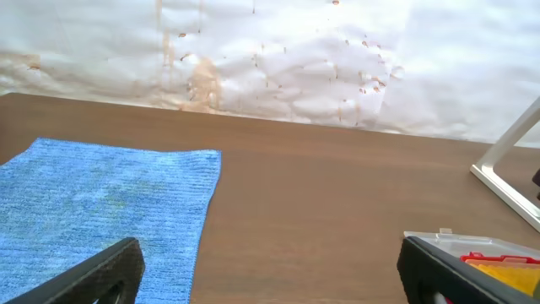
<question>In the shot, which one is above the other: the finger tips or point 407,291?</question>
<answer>The finger tips.</answer>
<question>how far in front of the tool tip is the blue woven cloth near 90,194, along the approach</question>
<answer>0.203 m.</answer>
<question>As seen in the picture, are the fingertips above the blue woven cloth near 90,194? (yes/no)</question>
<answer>No.</answer>
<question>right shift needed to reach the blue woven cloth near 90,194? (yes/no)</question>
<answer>No.</answer>
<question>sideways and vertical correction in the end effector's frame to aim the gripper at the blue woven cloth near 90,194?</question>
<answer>0.237 m to the left, then 0.130 m down.</answer>
